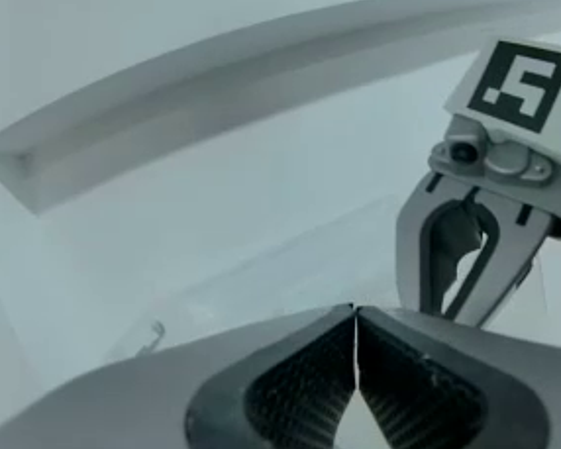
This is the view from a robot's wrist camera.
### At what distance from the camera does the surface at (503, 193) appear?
About 14.5 cm

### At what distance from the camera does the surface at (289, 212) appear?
About 66.1 cm

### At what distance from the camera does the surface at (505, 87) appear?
About 12.7 cm

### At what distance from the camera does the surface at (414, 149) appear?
About 63.7 cm

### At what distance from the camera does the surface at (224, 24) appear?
About 45.0 cm

